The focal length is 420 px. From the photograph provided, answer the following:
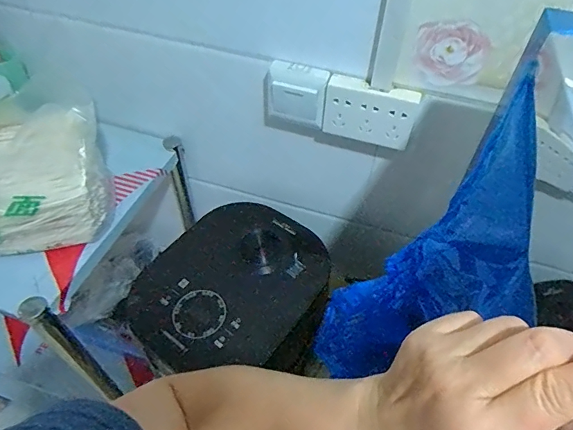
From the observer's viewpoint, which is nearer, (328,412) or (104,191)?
(328,412)

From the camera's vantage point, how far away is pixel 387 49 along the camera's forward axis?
52.5cm

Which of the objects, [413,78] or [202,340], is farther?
[202,340]

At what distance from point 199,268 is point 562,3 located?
0.572 meters

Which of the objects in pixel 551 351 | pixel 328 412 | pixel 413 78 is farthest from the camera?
pixel 413 78

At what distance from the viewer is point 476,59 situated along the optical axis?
1.660 feet

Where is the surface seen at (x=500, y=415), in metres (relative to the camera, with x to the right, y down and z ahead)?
(0.086, 0.080, 0.166)

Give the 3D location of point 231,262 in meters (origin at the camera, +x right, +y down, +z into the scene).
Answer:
(-0.087, 0.075, 0.663)

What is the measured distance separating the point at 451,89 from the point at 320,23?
0.526m

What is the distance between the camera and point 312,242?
0.685 m

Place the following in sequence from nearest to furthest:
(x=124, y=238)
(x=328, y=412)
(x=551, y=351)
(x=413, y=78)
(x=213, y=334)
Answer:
(x=551, y=351) → (x=328, y=412) → (x=413, y=78) → (x=213, y=334) → (x=124, y=238)

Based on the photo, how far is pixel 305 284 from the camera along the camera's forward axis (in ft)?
2.125

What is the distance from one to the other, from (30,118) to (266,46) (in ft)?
2.135

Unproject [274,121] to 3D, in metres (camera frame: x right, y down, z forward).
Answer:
(-0.019, -0.146, 0.656)

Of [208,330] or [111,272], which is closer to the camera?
[208,330]

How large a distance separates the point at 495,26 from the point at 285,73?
26.8cm

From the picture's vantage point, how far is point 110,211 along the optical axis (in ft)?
2.149

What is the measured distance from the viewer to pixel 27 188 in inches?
22.84

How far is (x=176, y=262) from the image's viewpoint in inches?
26.46

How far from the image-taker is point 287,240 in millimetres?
693

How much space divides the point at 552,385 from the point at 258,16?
3.441 ft

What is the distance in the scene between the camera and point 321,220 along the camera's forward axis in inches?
32.78

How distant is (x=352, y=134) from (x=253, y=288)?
275 millimetres
